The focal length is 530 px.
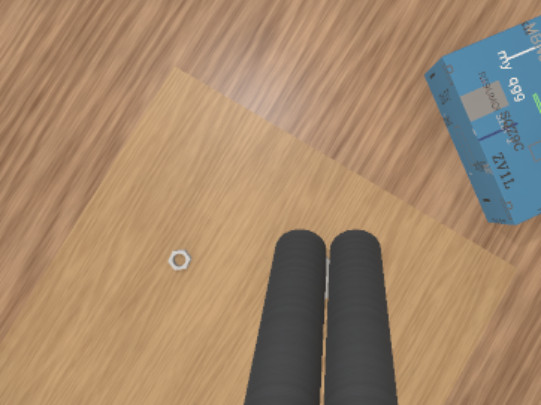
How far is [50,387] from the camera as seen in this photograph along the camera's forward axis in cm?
47.7

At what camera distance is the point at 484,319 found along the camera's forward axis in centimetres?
45.7

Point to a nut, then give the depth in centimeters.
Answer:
(178, 266), 46.3 centimeters

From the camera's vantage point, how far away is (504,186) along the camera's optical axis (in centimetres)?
39.5

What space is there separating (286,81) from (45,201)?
0.23m

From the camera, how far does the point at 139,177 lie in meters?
0.47

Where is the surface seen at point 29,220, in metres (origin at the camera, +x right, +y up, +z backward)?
(-0.200, -0.014, -0.478)

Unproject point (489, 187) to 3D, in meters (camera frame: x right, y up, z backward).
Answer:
(0.182, 0.012, -0.416)

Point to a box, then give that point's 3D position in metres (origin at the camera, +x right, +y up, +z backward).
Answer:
[516,114], at (0.196, 0.070, -0.394)

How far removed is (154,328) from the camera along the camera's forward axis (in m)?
0.47

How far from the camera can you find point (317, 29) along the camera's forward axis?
1.525 feet

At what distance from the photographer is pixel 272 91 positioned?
46.7cm

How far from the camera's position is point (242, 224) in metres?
0.47
